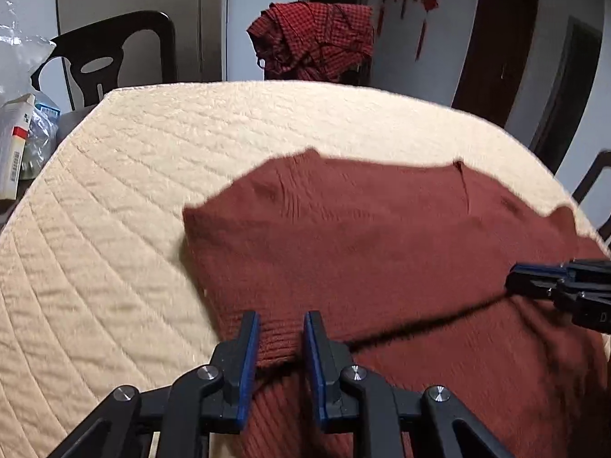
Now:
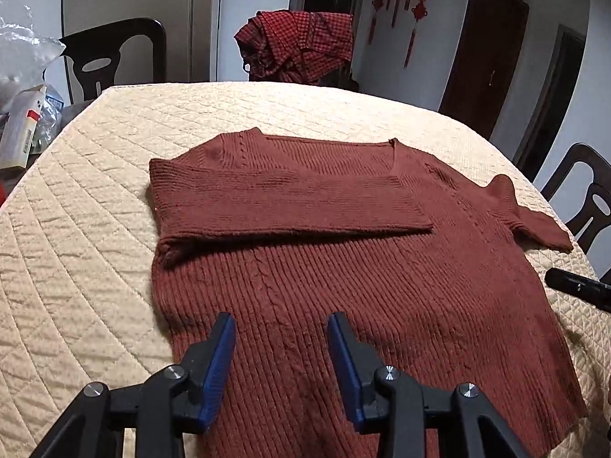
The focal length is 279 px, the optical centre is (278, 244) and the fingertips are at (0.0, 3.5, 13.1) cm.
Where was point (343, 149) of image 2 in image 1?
[416, 178]
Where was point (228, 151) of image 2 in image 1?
[287, 188]
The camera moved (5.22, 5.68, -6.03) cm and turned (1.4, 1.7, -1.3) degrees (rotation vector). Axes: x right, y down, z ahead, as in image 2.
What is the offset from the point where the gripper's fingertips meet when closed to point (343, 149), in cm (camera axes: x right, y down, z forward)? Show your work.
Same point in image 1: (416, 178)
Lens distortion: too large to triangulate
Depth by eye ≈ 32.0 cm
Right of the camera ≈ 7.9 cm
Down from the camera ≈ -11.6 cm
Offset = (right, down, depth) − fingertips = (7.9, -11.6, 32.0) − (0.0, 3.5, 13.1) = (7.9, -15.1, 18.9) cm
Would the fingertips close on that exact spot? no
